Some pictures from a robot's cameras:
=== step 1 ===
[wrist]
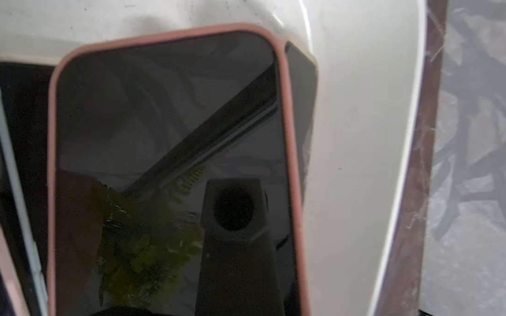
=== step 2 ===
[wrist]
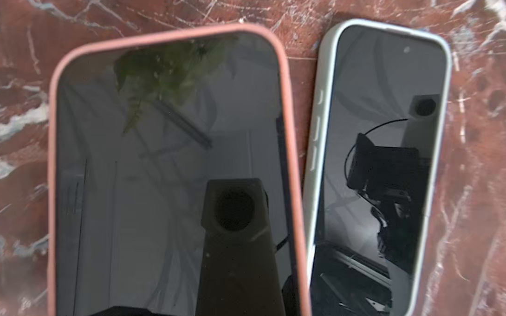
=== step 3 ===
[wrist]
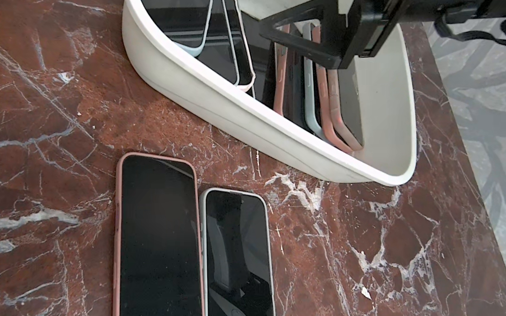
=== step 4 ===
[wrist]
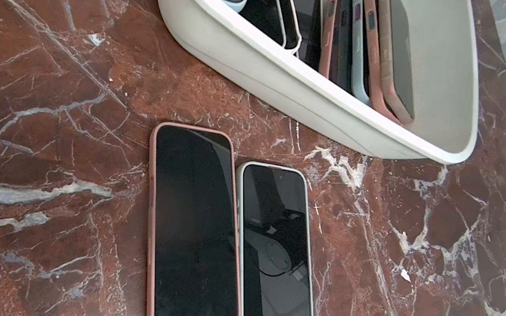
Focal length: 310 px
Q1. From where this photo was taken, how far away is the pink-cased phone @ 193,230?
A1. Its depth is about 232 mm.

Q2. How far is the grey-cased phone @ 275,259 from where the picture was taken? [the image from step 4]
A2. 273 mm, roughly.

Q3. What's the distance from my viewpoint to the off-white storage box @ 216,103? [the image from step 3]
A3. I'd estimate 268 mm.

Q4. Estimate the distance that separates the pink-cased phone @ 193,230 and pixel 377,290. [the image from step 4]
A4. Approximately 222 mm.

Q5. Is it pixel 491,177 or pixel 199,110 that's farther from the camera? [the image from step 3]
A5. Pixel 491,177 is further.

